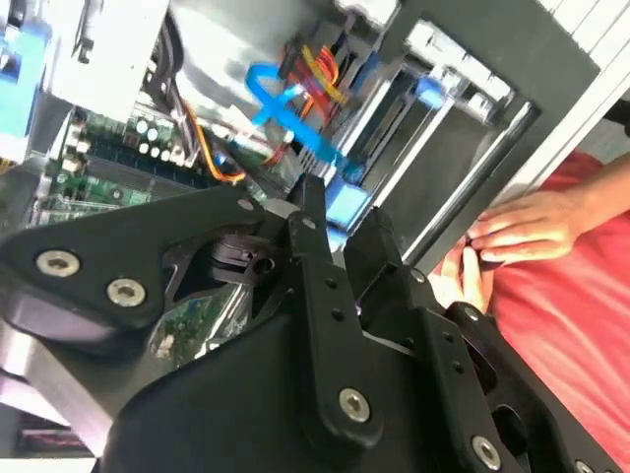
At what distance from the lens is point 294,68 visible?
0.655ft

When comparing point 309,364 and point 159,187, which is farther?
point 159,187

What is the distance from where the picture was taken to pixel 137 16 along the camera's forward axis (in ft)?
0.501

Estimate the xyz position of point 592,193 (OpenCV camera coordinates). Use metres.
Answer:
(0.380, -0.056, 0.526)

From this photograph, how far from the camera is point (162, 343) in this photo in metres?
0.446

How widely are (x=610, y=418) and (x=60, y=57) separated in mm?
798

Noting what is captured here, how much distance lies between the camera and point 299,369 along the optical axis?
0.229 ft

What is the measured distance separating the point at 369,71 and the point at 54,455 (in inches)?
14.44

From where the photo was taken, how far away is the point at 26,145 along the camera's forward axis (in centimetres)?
17.0

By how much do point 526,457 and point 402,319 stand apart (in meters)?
0.041

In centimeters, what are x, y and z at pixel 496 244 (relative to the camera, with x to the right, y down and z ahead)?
(23.3, 1.3, 49.5)

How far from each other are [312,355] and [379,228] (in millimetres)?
82

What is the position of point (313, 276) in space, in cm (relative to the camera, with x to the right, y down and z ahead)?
(0.0, 0.9, 8.9)

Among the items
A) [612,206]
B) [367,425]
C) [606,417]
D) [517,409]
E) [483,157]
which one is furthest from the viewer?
[606,417]

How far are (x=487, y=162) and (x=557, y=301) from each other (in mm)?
515

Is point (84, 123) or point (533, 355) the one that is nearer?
point (84, 123)

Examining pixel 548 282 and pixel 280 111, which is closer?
pixel 280 111

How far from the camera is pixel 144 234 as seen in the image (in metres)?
0.081

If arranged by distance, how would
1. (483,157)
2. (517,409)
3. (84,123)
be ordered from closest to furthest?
(517,409) → (483,157) → (84,123)

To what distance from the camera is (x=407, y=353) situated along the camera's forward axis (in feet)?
0.300

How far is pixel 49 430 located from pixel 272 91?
330 mm

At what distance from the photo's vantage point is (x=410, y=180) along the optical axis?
0.320 m

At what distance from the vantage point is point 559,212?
0.489 meters
